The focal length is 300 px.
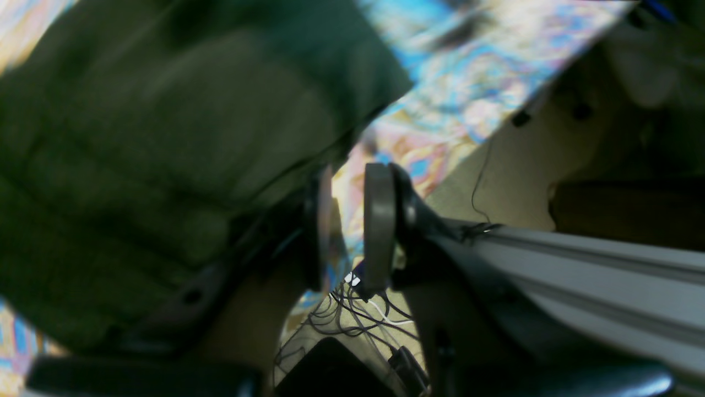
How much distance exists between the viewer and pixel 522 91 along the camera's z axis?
0.865 feet

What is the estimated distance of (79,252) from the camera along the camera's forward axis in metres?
0.162

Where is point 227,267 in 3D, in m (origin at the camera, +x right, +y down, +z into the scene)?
(-0.031, 0.015, 0.070)

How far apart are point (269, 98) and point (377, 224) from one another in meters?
0.142

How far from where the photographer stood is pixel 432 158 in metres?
0.239

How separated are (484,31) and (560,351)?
0.262 meters

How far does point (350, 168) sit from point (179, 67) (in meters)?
0.121

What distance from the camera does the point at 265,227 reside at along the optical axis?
0.274 feet

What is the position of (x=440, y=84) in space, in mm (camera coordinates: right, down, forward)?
(64, -91, 234)

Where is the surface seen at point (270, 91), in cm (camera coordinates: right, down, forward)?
(-5.8, -7.2, 19.5)

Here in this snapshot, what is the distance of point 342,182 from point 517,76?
182mm

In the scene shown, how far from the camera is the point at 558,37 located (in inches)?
10.66

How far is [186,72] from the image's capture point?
177mm

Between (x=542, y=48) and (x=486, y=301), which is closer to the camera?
(x=486, y=301)

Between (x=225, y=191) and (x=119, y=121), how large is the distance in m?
0.067

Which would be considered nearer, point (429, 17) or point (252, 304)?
point (252, 304)

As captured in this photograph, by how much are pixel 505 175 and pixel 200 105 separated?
4.485 feet

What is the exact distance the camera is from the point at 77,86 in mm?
160

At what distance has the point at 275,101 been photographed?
19.6 centimetres

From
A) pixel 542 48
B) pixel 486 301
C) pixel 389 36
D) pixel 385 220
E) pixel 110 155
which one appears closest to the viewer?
pixel 486 301

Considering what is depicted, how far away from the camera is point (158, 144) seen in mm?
174

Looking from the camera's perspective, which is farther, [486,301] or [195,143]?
[195,143]

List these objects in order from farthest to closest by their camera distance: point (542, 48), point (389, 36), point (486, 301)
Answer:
1. point (542, 48)
2. point (389, 36)
3. point (486, 301)
